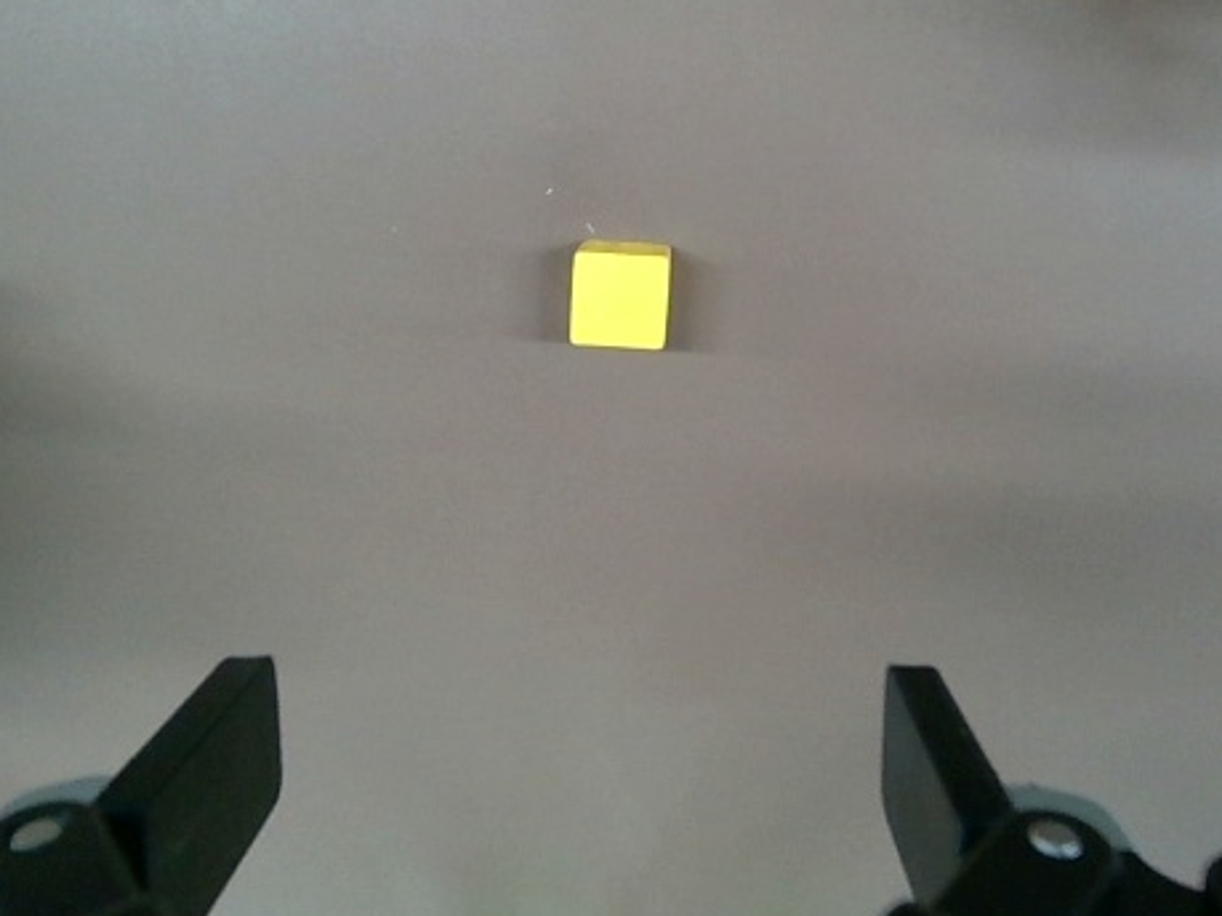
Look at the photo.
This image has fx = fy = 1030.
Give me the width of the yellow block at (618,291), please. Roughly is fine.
2 inches
